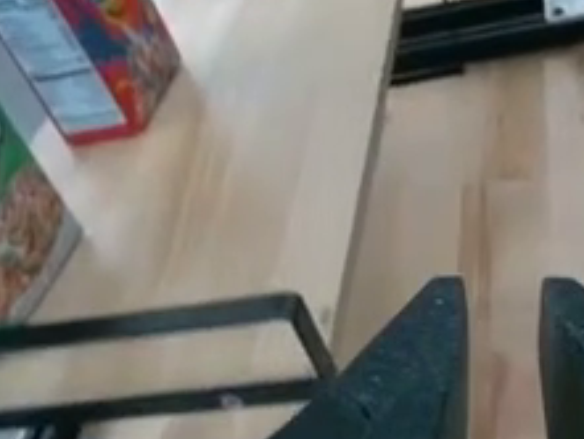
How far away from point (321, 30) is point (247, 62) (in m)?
0.044

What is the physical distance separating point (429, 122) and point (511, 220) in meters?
0.132

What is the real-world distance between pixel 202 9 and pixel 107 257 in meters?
0.220

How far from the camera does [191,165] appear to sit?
0.407 m

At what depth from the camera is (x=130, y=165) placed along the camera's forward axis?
16.77 inches

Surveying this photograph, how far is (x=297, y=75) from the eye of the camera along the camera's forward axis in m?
0.437

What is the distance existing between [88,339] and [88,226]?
4.46 inches

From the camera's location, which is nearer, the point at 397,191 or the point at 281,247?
the point at 281,247

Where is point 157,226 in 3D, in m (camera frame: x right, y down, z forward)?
(-0.056, 0.002, 0.380)

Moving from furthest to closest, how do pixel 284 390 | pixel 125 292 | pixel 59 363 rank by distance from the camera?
pixel 125 292 > pixel 59 363 > pixel 284 390

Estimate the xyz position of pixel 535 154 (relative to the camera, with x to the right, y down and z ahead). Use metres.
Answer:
(0.162, -0.043, 0.554)

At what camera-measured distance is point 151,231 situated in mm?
380

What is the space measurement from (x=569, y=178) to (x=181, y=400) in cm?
31.7

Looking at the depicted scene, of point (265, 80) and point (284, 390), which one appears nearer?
point (284, 390)

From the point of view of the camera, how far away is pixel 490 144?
1.894 feet

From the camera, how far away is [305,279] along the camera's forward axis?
32.1cm

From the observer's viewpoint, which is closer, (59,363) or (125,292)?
(59,363)

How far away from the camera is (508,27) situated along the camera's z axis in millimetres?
649

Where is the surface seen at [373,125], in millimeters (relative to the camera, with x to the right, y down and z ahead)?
(37, -42, 382)

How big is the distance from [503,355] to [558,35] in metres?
0.298

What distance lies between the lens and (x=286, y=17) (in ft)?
1.609

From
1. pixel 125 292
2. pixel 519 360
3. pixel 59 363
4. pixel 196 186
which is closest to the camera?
pixel 59 363

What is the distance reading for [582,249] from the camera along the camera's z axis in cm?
47.7
